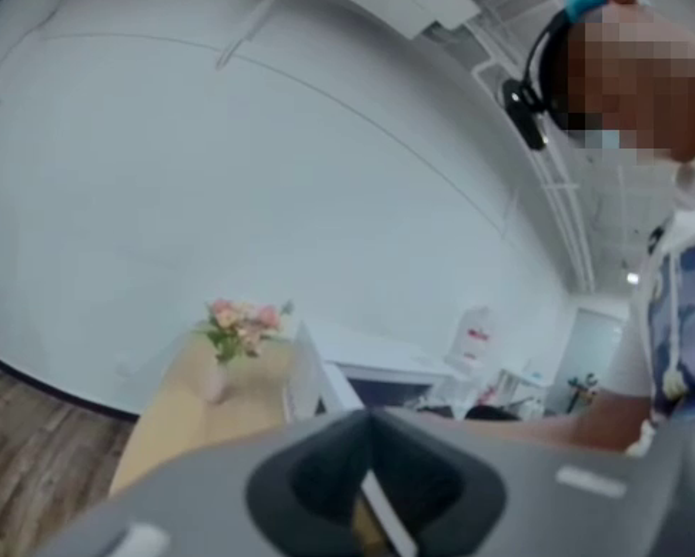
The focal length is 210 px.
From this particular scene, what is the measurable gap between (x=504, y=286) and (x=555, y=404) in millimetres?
3438

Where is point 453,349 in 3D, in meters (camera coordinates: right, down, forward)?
(0.931, 0.615, 1.696)

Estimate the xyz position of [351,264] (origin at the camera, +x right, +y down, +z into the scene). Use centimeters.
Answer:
(2.4, -7.8, 123.2)

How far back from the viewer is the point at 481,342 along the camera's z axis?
1547 millimetres

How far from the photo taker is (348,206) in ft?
3.896

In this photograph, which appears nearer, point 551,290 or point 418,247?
point 418,247

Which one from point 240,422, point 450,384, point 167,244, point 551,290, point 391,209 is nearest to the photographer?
point 240,422

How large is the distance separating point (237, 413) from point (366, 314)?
953 mm

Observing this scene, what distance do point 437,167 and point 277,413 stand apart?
171.5 cm

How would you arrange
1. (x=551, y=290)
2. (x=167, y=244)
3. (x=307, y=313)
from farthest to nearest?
(x=551, y=290), (x=307, y=313), (x=167, y=244)

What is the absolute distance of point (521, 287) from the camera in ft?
7.033

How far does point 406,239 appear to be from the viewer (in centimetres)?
137.0

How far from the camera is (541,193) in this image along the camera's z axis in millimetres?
2165

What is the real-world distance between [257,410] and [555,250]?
414.9 cm

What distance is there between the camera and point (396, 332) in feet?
4.693

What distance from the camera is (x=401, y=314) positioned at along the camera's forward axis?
143.0 cm

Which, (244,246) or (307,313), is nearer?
(244,246)

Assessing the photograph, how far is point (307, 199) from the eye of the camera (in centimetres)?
109.1

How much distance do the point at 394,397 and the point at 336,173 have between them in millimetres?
1109

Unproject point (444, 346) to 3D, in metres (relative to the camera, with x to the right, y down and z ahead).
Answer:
(0.834, 0.577, 1.677)

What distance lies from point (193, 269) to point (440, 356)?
6.054 ft

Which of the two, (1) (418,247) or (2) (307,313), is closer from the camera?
(2) (307,313)

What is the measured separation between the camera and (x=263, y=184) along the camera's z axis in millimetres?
992
